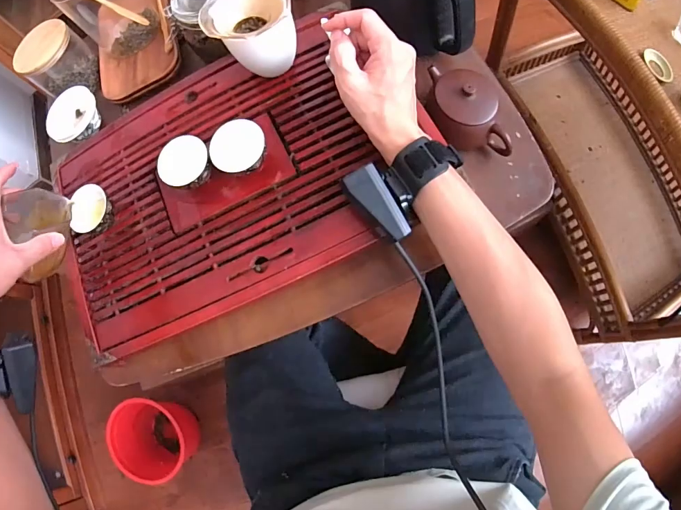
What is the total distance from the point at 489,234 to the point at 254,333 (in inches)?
10.07

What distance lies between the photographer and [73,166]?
44.5 centimetres

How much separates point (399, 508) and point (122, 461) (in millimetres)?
801

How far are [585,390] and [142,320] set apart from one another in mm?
410

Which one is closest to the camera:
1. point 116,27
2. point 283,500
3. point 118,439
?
point 283,500

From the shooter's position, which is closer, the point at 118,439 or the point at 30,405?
the point at 30,405

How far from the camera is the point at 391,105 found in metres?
0.337

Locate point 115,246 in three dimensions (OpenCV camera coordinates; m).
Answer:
(-0.244, -0.008, 0.418)

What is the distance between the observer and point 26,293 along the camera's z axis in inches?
39.63

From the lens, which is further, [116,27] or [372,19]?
[116,27]

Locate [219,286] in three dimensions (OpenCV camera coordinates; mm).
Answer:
(-116, 31, 397)

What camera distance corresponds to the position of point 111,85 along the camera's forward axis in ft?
1.634

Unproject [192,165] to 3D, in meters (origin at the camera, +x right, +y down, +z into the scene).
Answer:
(-0.137, -0.085, 0.378)

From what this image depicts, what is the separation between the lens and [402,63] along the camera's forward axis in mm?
323

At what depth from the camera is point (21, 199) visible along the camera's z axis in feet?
1.089

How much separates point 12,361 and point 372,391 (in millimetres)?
451

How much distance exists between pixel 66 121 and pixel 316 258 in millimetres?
401

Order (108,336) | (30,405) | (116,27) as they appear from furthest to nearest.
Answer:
(116,27) → (108,336) → (30,405)

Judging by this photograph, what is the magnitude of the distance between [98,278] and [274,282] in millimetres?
204

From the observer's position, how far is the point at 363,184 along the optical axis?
354 mm

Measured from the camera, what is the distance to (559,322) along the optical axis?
0.301 meters

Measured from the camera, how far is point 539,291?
0.311 meters

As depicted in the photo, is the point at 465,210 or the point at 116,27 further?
the point at 116,27
